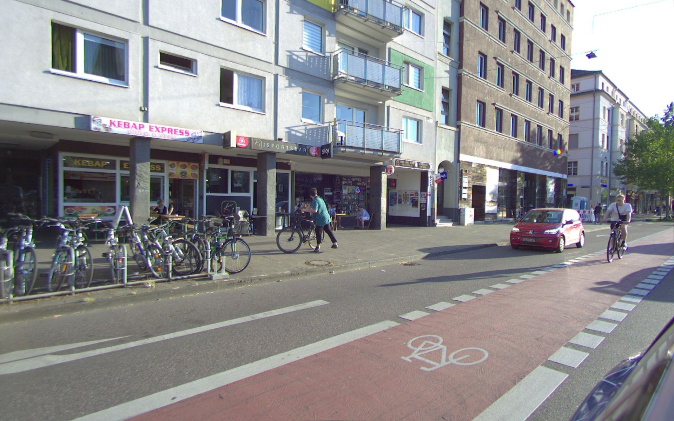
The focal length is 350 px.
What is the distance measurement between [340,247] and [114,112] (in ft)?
24.6

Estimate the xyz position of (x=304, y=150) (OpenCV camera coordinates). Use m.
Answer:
(-1.12, -2.15, 13.84)

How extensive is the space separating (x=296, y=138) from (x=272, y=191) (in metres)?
2.27

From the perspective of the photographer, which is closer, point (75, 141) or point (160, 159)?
point (75, 141)

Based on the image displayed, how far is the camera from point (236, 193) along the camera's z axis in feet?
49.2

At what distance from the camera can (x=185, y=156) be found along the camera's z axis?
44.7 feet

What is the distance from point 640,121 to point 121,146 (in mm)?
68301

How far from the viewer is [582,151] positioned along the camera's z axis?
4410 centimetres

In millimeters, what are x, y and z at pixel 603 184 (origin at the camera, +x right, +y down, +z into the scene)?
(33766, -2670, 43478)

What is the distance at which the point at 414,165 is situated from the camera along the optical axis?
18.4 meters

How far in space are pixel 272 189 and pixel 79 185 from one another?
28.8 ft

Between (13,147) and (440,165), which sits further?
(440,165)

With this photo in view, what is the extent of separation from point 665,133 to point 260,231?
4625 centimetres

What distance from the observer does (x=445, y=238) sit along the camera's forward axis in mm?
14016

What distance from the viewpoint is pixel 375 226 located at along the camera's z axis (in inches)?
693

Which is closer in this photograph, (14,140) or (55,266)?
(55,266)

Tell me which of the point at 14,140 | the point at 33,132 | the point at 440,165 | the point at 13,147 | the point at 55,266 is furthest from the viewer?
the point at 440,165

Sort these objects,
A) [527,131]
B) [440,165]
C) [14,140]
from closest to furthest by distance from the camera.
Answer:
[14,140], [440,165], [527,131]

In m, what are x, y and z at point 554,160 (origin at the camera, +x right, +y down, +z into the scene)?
(20.41, -4.10, 32.07)

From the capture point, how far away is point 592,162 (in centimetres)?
4338

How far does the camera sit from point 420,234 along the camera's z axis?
589 inches

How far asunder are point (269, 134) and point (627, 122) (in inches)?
2208

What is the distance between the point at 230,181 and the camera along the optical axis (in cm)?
1477
